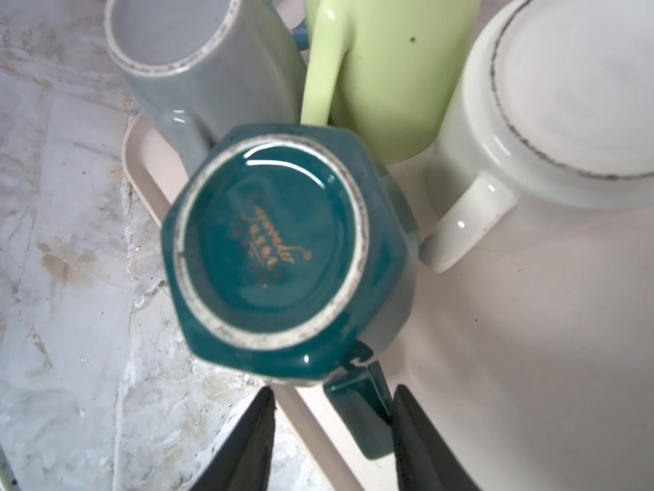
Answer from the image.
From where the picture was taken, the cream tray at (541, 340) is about 14.5 centimeters away.
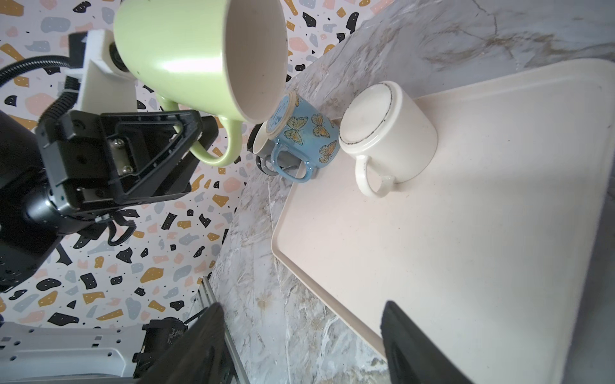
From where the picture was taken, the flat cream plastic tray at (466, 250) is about 18.6 centimeters away.
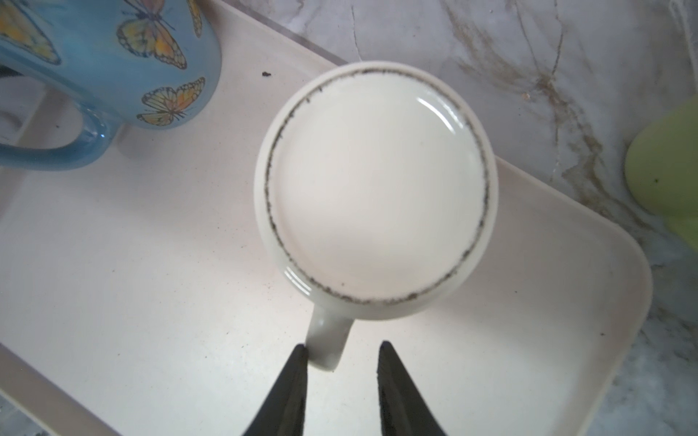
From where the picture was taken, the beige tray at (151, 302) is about 16.1 centimeters away.
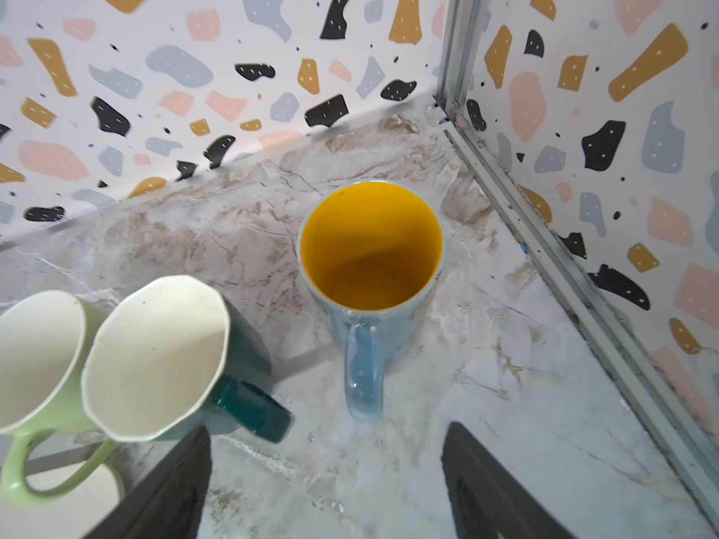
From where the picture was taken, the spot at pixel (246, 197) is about 34.4 centimeters away.
